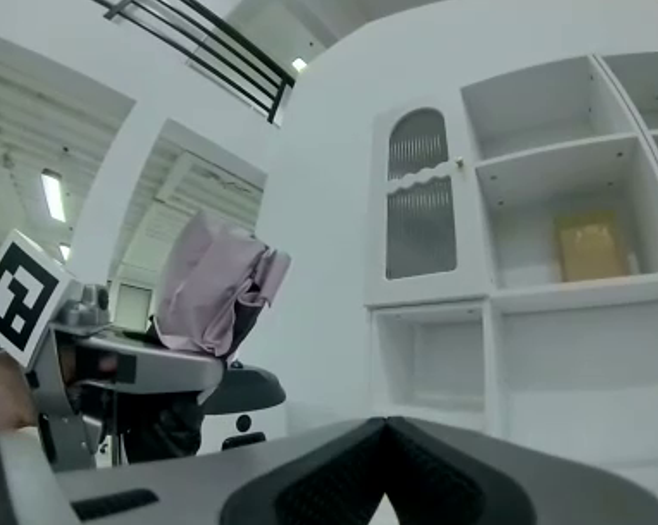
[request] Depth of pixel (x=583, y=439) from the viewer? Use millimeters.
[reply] 340 millimeters
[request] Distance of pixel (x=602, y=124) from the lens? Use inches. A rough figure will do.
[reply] 17 inches
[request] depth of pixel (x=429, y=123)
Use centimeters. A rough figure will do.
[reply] 65 centimeters
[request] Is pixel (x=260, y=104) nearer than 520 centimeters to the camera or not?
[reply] yep
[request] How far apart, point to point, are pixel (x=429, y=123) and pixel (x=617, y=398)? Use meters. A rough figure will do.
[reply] 0.87 meters
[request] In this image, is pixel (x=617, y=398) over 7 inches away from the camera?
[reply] yep
